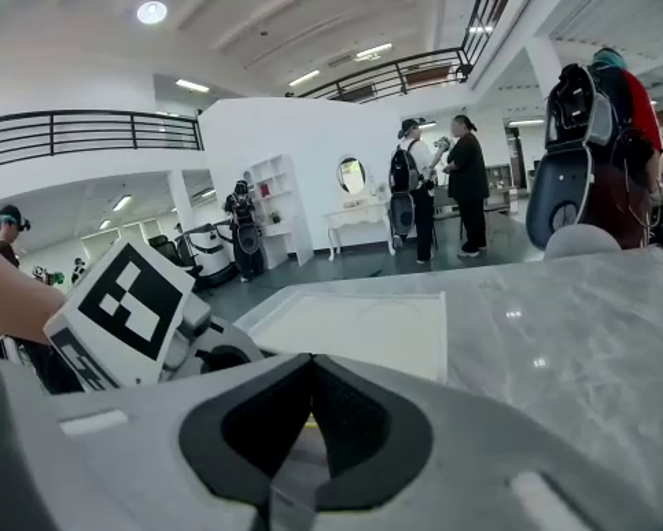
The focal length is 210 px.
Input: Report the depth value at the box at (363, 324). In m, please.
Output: roughly 0.26 m
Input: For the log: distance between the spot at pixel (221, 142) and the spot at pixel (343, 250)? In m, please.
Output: roughly 3.29 m
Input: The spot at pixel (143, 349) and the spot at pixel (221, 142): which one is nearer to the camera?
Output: the spot at pixel (143, 349)
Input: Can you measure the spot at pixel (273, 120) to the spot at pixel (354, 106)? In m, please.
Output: roughly 1.43 m
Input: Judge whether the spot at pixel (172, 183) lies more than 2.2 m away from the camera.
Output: yes
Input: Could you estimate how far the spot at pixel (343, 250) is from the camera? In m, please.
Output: roughly 3.52 m
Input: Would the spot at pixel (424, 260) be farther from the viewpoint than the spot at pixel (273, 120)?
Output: no
